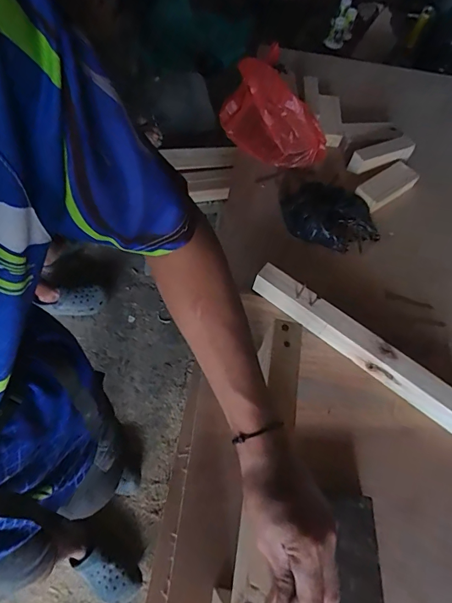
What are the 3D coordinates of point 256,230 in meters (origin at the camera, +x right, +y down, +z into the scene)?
(0.066, -0.159, 0.856)

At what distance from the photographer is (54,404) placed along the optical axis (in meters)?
0.44

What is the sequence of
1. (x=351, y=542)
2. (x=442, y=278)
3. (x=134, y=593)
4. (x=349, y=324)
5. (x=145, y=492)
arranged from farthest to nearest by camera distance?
1. (x=145, y=492)
2. (x=134, y=593)
3. (x=442, y=278)
4. (x=349, y=324)
5. (x=351, y=542)

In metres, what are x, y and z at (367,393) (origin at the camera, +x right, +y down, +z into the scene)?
(0.236, 0.152, 0.676)

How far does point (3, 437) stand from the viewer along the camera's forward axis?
1.253 ft

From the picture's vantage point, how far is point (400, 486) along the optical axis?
2.014 ft

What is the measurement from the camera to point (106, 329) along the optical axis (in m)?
1.53

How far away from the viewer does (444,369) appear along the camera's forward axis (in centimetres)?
73.4

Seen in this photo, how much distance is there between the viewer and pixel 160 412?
141.6 cm

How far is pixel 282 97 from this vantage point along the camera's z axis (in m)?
0.81

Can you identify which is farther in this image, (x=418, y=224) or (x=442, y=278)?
(x=418, y=224)

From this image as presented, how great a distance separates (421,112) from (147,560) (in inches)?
58.50

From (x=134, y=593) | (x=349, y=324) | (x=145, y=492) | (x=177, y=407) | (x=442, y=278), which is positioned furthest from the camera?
(x=177, y=407)

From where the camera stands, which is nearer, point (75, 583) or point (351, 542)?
point (351, 542)

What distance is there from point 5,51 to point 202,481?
0.56m

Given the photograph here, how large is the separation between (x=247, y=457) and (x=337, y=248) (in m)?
0.54

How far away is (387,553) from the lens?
572 mm

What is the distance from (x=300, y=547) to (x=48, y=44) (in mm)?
390

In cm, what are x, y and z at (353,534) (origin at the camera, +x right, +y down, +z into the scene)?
(16.8, 30.6, 53.7)

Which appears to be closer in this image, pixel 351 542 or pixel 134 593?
pixel 351 542

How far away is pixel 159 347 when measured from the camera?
60.01 inches

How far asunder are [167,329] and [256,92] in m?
0.96

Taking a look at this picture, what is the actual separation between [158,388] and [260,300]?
2.795 feet
